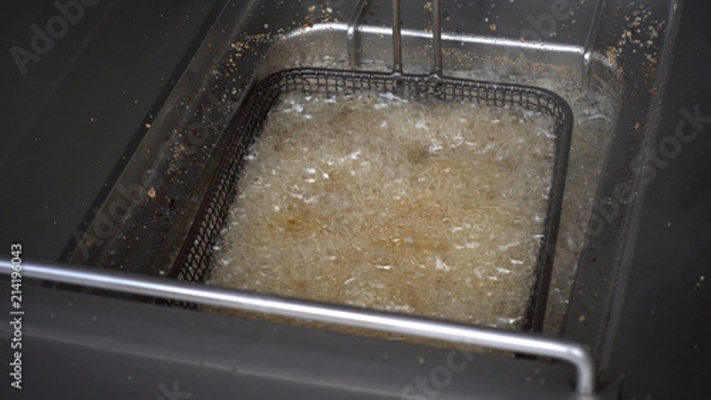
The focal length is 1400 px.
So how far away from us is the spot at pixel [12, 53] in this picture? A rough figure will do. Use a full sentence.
The photo places the spot at pixel [12, 53] at a depth of 922 millimeters.
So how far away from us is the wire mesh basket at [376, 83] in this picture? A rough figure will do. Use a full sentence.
The photo places the wire mesh basket at [376, 83] at a depth of 914 millimeters.
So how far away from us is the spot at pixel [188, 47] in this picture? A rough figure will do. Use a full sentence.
The photo places the spot at pixel [188, 47] at a depth of 904 millimeters.
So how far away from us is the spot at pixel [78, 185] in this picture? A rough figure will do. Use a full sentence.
The photo places the spot at pixel [78, 185] at a depth of 813 millimeters.
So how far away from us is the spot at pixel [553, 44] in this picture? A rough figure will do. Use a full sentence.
The photo places the spot at pixel [553, 44] at a depth of 908 millimeters.
